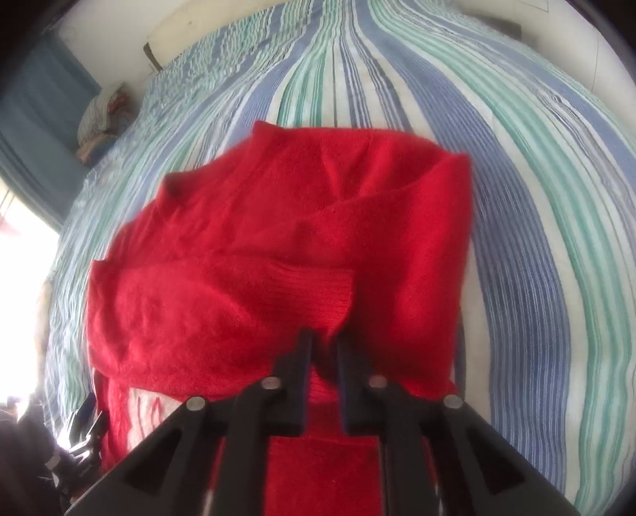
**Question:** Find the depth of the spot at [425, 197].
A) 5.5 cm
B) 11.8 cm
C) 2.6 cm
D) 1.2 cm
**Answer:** B

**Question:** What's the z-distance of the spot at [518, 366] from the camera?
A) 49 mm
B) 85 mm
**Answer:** B

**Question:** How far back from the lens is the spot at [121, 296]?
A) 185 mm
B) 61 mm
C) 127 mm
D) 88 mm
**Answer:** A

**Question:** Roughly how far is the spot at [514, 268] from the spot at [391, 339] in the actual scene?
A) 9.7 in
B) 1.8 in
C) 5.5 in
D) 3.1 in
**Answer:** D

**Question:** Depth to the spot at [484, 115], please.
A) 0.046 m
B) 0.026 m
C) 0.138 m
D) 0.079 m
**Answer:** C

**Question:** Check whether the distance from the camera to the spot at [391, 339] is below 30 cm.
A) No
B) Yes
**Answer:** B

